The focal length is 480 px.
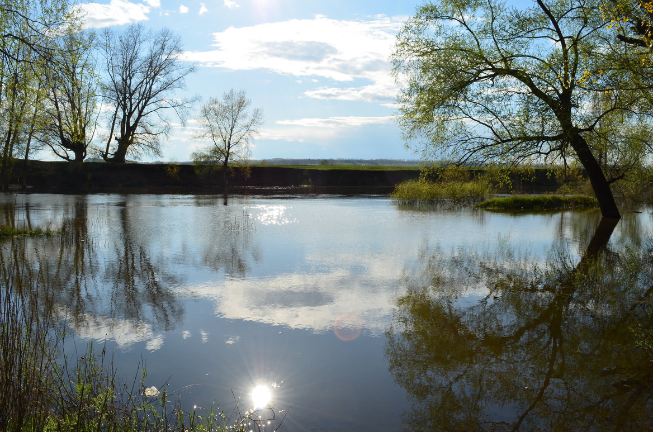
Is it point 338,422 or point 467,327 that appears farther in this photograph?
point 467,327

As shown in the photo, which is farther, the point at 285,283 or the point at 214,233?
the point at 214,233

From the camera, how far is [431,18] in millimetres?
16502

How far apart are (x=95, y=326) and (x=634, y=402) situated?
5843mm

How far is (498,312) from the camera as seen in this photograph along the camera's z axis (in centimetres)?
680

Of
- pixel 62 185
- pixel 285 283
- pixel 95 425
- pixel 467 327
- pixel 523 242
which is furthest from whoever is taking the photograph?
pixel 62 185

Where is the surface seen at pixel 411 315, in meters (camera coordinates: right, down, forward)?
(1.18, 1.38, 6.67)

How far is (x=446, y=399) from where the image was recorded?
14.2ft

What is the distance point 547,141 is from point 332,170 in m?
42.3

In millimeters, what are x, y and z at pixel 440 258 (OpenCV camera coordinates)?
(2553, 954, 10822)

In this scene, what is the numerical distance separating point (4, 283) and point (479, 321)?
7.37m

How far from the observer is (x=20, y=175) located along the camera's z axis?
38.7 m

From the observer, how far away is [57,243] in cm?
1178

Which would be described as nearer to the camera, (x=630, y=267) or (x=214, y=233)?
(x=630, y=267)

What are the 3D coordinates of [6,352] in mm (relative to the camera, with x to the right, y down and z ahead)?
(-2475, 1057, 3710)

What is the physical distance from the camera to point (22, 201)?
25576 millimetres

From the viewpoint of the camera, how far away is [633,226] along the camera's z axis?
16793 millimetres

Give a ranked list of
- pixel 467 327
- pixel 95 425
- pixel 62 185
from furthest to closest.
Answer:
pixel 62 185 > pixel 467 327 > pixel 95 425

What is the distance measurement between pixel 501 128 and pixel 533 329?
11.0 metres

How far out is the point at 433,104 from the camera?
50.5ft

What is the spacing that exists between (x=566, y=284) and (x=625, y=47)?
821cm

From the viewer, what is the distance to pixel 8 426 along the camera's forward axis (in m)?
3.34

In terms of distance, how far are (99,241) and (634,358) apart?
11.8m
